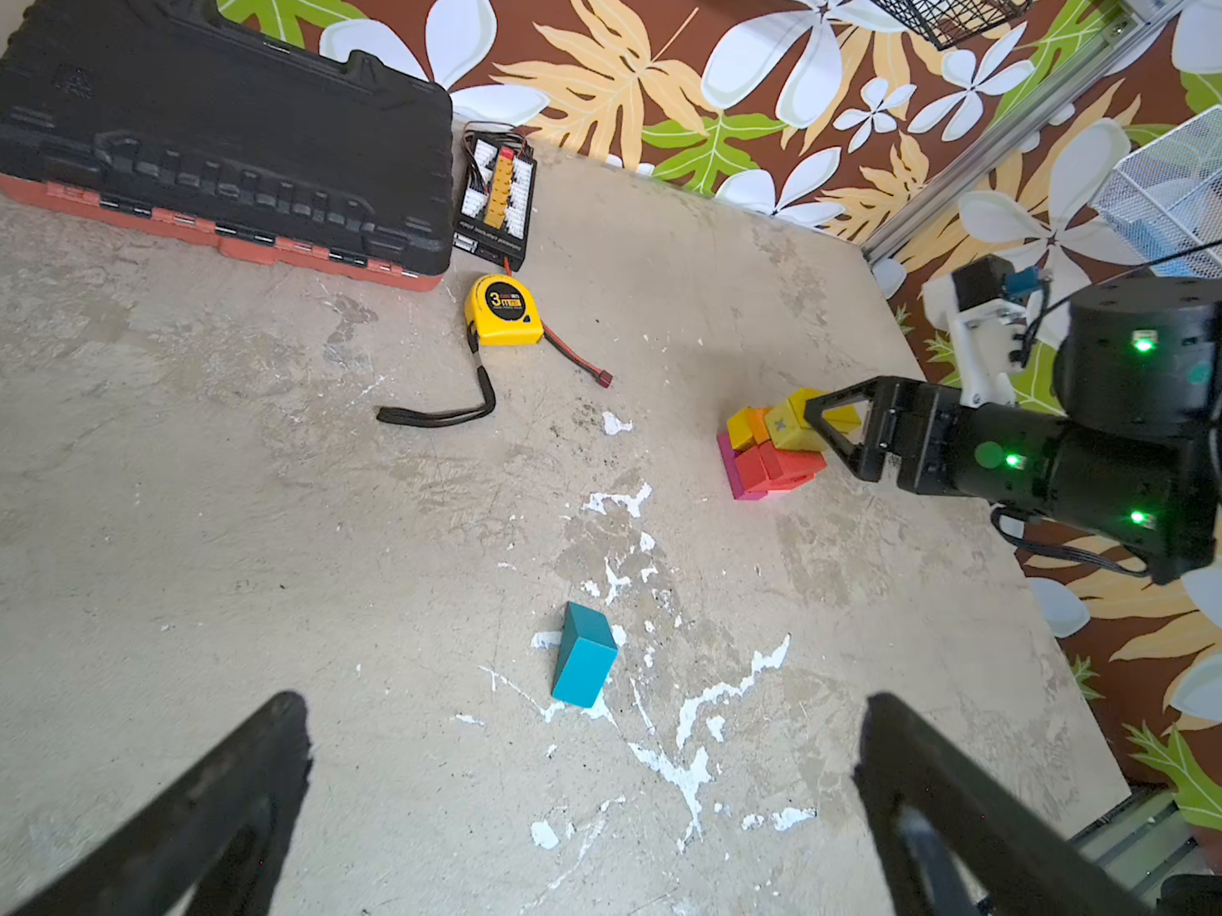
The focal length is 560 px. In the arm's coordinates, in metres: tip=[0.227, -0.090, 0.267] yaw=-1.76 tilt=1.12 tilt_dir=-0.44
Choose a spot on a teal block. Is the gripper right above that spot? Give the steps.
Teal block: at (590, 651)
Where the gripper would land: (350, 793)
Error right in the picture ~ 0.123 m
Error up in the picture ~ 0.068 m
Picture right, in the arm's axes = (cos(yaw), sin(yaw)) = (cos(-1.76), sin(-1.76)) = (-0.188, -0.982)
Picture up, in the arm's axes = (-sin(yaw), cos(yaw)) = (0.982, -0.188)
Move = error right * picture right + error up * picture up = 0.123 * (-0.188, -0.982) + 0.068 * (0.982, -0.188) = (0.044, -0.134) m
New position = tip + move = (0.227, -0.090) + (0.044, -0.134) = (0.271, -0.224) m
Distance to move = sqrt(0.044**2 + (-0.134)**2) = 0.141 m
Lined up (within 0.02 m)? 0.141 >= 0.02, so no
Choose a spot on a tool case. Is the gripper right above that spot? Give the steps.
Tool case: at (147, 118)
Where the gripper would land: (350, 793)
Error right in the picture ~ -0.194 m
Error up in the picture ~ 0.321 m
Picture right, in the arm's axes = (cos(yaw), sin(yaw)) = (cos(-1.76), sin(-1.76)) = (-0.188, -0.982)
Picture up, in the arm's axes = (-sin(yaw), cos(yaw)) = (0.982, -0.188)
Move = error right * picture right + error up * picture up = -0.194 * (-0.188, -0.982) + 0.321 * (0.982, -0.188) = (0.352, 0.130) m
New position = tip + move = (0.227, -0.090) + (0.352, 0.130) = (0.579, 0.040) m
Distance to move = sqrt(0.352**2 + 0.130**2) = 0.375 m
Lined up (within 0.02 m)? 0.375 >= 0.02, so no
